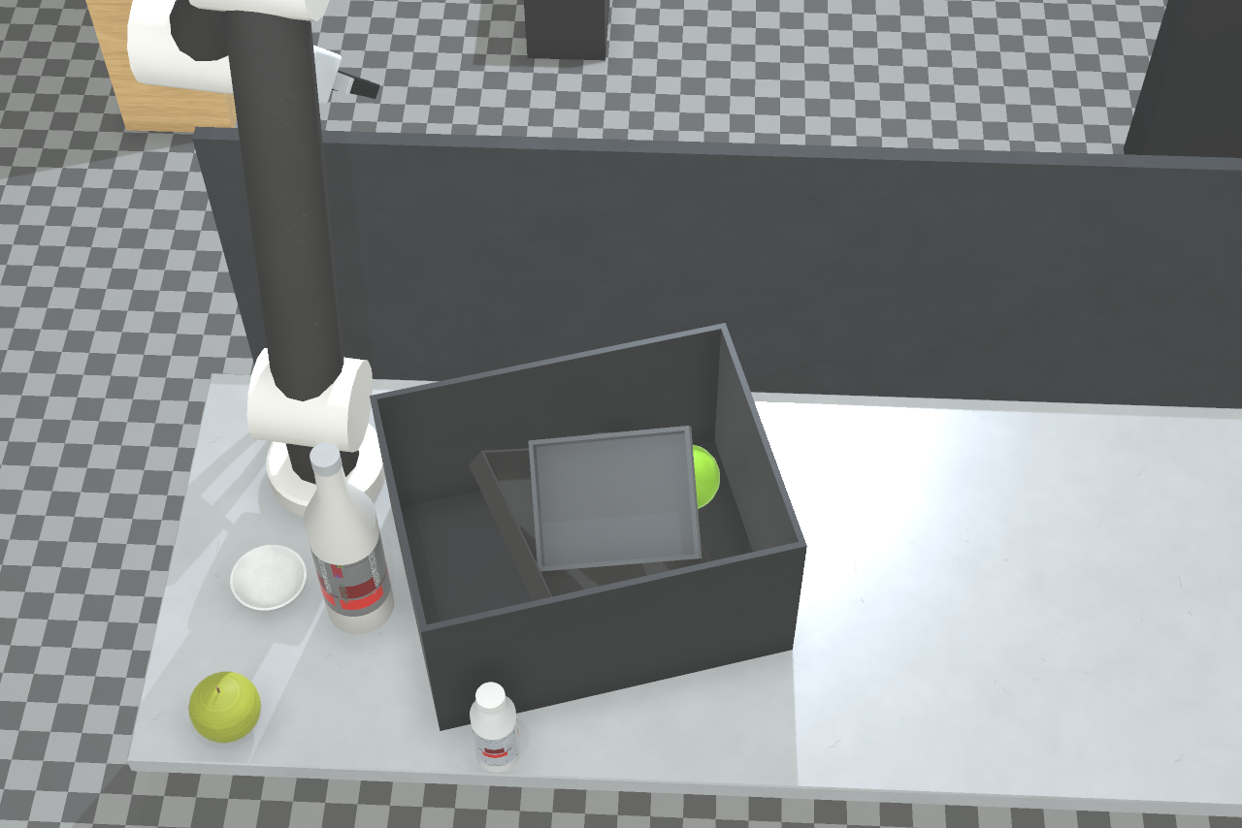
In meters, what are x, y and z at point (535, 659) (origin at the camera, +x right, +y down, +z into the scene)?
(-0.090, 0.257, 1.957)

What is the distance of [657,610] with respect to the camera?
1.938m

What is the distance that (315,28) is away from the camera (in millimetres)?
3724

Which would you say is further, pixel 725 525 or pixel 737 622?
pixel 725 525

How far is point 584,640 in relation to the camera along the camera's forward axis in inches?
76.80

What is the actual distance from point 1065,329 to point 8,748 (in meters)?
1.663

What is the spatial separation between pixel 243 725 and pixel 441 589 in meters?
0.277

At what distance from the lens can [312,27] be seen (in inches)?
146.67

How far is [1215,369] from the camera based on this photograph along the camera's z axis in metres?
2.499

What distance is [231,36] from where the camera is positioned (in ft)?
5.782

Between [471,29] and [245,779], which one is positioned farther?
[471,29]

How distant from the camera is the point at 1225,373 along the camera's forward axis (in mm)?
2505

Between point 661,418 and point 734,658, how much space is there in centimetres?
30.0

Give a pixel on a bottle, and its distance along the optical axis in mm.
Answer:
(346, 548), 1956 mm

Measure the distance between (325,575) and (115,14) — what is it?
168.0 cm

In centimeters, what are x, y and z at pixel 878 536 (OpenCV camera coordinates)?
(29.9, 14.2, 217.3)

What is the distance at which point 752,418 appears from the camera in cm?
200.9

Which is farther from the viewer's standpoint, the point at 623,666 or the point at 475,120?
the point at 475,120
